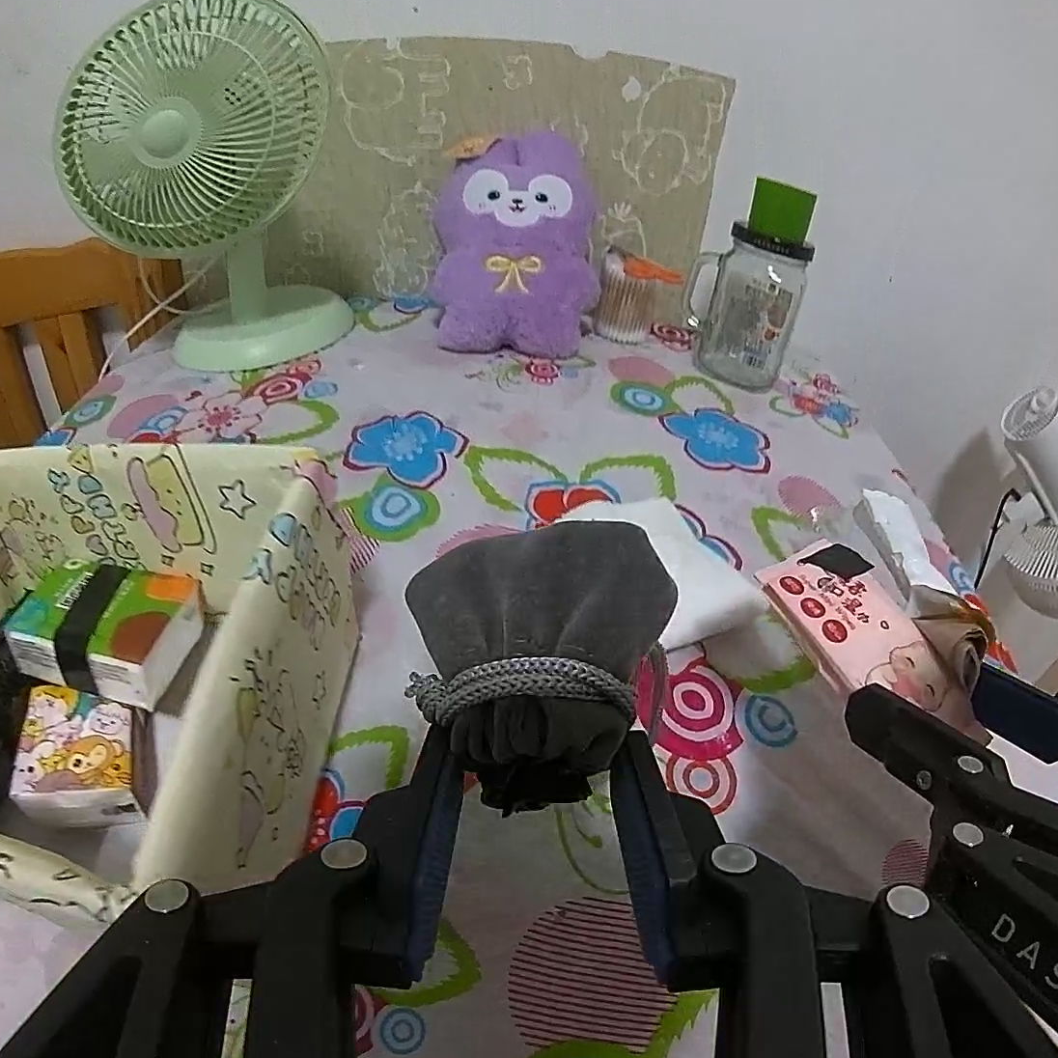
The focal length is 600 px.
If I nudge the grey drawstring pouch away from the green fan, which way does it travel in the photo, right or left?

Right.

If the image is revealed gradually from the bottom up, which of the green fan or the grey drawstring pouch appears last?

The green fan.

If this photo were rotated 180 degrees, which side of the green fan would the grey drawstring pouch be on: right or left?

Left.

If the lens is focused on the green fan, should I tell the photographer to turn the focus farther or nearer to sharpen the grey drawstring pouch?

Nearer.

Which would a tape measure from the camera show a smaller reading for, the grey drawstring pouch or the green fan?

The grey drawstring pouch.

